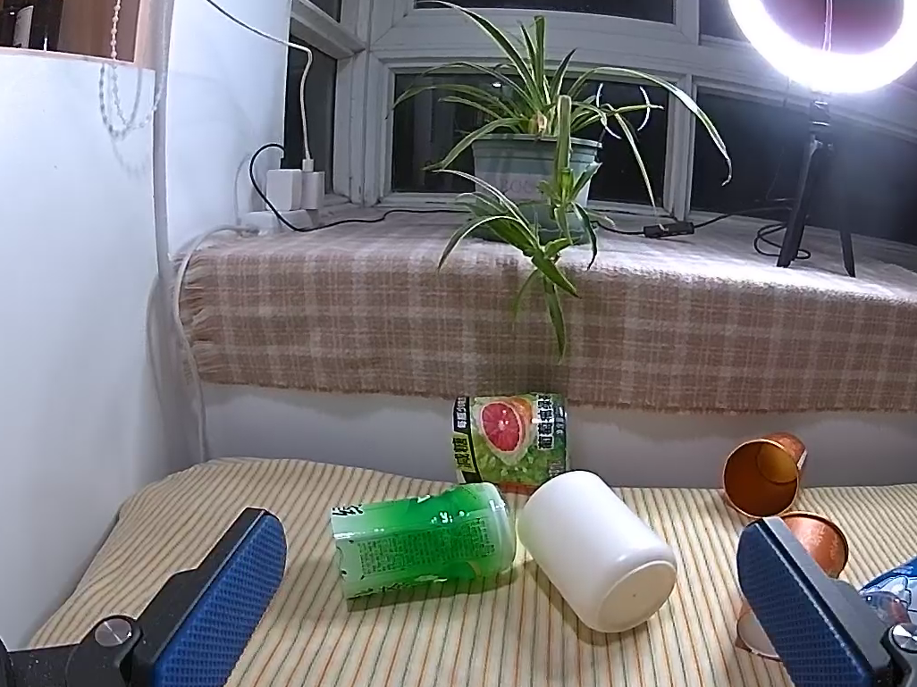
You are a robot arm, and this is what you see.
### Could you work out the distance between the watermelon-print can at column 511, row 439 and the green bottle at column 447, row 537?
~0.129 m

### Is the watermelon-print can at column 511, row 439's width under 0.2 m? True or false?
true

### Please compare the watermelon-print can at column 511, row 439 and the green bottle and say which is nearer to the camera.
the green bottle

